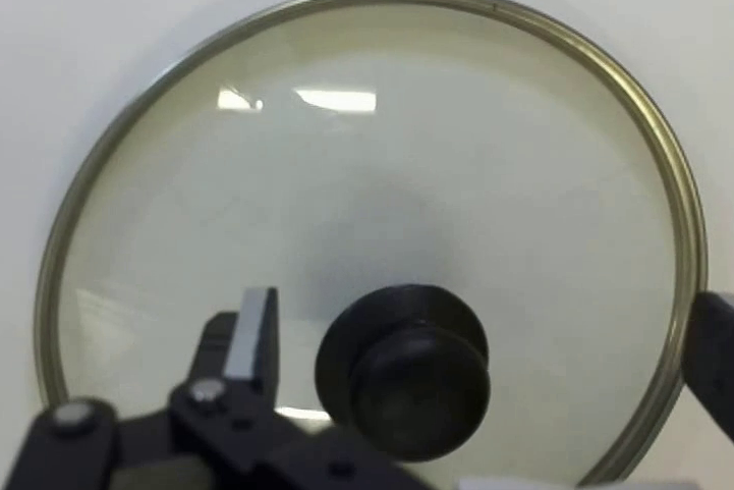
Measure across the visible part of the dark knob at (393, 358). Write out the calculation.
Physical size ≈ 5.8 cm
Endpoints: (335, 322), (484, 414)
Size in pixels = sqrt((484 - 335)^2 + (414 - 322)^2) = 175 px
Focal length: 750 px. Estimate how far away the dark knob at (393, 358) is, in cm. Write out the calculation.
Distance from the camera = focal length * physical size / size in pixels = 750 * 5.8 / 175 = 24.9 cm
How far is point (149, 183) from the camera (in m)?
0.26
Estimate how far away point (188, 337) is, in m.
0.28
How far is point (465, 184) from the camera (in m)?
0.27
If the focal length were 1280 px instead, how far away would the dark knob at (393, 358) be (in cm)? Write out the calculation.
Distance from the camera = focal length * physical size / size in pixels = 1280 * 5.8 / 175 = 42.4 cm
